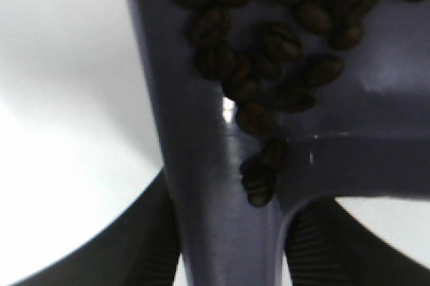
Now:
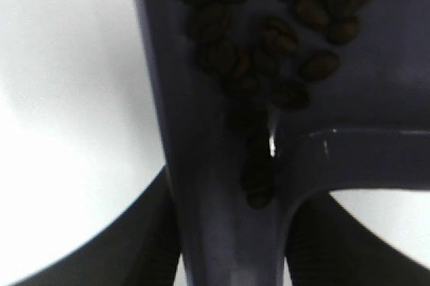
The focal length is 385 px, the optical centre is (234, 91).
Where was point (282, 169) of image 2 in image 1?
moved
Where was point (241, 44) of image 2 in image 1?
moved
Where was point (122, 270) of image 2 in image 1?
on the gripper
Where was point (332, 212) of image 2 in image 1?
on the gripper
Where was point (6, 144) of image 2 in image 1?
out of view
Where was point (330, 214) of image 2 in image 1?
on the gripper
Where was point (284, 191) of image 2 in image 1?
on the gripper
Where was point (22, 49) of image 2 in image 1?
out of view
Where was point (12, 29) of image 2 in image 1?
out of view
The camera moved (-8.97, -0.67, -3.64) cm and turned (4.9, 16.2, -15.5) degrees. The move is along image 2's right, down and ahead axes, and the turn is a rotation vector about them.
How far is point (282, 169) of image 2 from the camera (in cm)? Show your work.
In image 1: it moved, so can't triangulate
Depth by eye ≈ 12.1 cm
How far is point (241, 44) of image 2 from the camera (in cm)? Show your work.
In image 1: it moved, so can't triangulate
Depth by eye ≈ 10.9 cm
